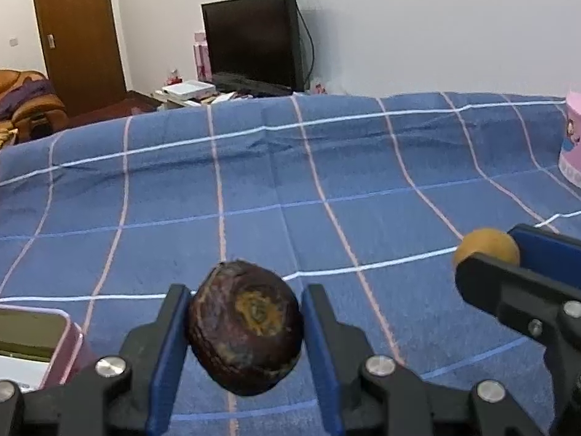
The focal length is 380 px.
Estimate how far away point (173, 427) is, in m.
0.153
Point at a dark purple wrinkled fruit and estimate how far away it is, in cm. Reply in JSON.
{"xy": [245, 328], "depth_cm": 10.0}
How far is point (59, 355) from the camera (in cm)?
14.0
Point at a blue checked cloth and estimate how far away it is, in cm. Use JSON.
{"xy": [318, 198], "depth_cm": 32.3}
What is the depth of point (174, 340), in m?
0.091
